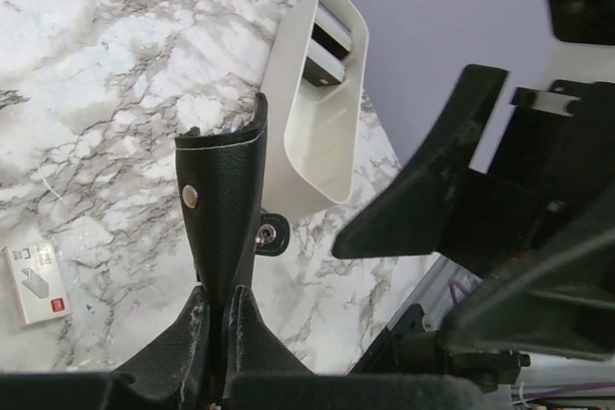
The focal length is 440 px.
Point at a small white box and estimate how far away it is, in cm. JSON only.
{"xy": [31, 257], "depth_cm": 29.1}
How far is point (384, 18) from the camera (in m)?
0.698
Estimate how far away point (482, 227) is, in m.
0.225
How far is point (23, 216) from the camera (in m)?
0.310
